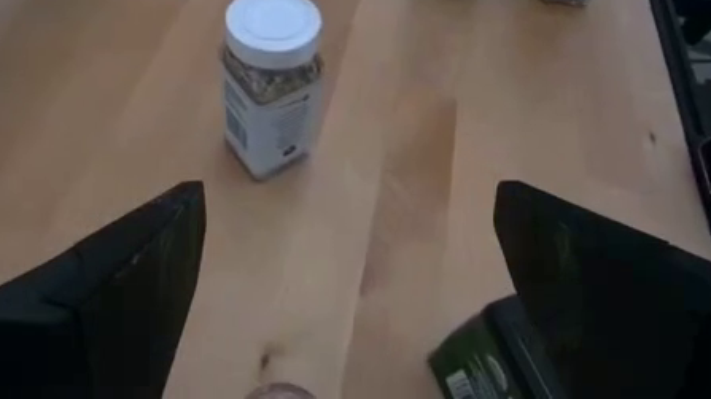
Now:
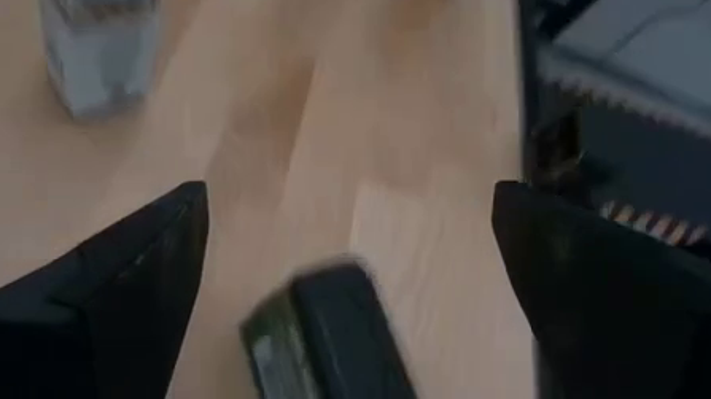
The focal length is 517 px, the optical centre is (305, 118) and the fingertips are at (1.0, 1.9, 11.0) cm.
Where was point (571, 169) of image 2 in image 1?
out of view
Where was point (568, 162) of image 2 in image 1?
out of view
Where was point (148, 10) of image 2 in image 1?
[314, 80]
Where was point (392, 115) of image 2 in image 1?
[541, 143]
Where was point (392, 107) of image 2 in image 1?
[539, 135]
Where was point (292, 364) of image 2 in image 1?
[496, 390]
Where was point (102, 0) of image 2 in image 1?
[279, 77]
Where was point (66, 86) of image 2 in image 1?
[247, 152]
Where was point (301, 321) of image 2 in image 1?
[500, 347]
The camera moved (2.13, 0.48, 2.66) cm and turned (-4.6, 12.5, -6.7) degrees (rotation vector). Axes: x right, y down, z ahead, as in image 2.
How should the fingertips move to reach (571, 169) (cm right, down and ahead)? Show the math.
In image 1: out of view, so can't triangulate
Estimated depth ≈ 31.9 cm
Right of the camera ≈ 16.6 cm
Down from the camera ≈ 3.2 cm
From the fingertips = (right, down, depth) - fingertips = (16.6, 3.2, 31.9) - (1.0, 1.9, 11.0) = (15.6, 1.3, 20.9) cm
Between the fingers? no
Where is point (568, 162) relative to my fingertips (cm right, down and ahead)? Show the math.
In image 1: out of view, so can't triangulate
Estimated depth ≈ 32.3 cm
Right of the camera ≈ 16.6 cm
Down from the camera ≈ 2.8 cm
From the fingertips = (right, down, depth) - fingertips = (16.6, 2.8, 32.3) - (1.0, 1.9, 11.0) = (15.6, 0.9, 21.3) cm
Between the fingers? no
